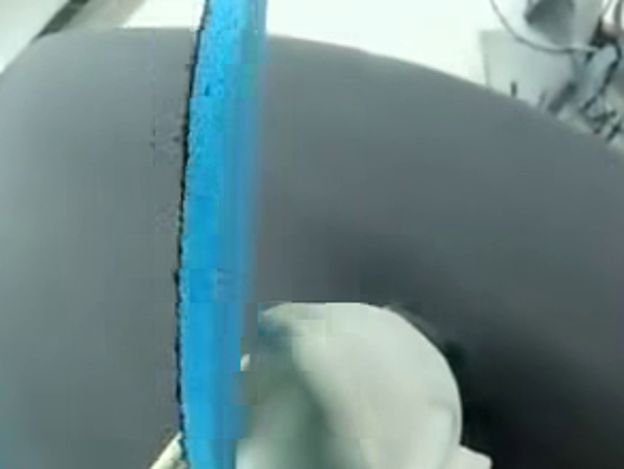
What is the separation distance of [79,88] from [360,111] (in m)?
0.325

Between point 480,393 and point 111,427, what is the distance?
0.207 m

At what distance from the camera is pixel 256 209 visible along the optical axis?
0.871ft

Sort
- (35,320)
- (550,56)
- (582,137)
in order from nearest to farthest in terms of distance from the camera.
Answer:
(582,137) → (35,320) → (550,56)

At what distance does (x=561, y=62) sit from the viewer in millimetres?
784

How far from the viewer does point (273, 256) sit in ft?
0.810

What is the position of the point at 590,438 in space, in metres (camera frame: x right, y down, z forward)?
(0.128, 0.077, 0.156)

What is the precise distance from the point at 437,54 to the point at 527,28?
0.495 m

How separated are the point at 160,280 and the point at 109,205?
9.3 centimetres

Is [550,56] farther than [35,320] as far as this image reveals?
Yes

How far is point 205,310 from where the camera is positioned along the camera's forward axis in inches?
2.95

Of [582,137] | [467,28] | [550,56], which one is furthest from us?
[467,28]

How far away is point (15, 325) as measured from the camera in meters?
0.302

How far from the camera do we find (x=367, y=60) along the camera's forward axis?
0.295 m

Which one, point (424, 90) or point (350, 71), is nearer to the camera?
point (424, 90)

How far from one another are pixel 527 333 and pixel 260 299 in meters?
0.137

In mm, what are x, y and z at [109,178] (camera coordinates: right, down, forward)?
(-156, -51, 331)

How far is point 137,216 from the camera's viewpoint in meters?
0.299

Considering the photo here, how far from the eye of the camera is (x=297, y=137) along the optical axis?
28.1cm

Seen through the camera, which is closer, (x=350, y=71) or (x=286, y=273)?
(x=286, y=273)

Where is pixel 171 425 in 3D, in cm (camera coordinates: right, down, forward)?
(-7.6, 10.3, 22.0)

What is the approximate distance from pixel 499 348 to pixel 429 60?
1276 millimetres

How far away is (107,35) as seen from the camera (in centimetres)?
46.9
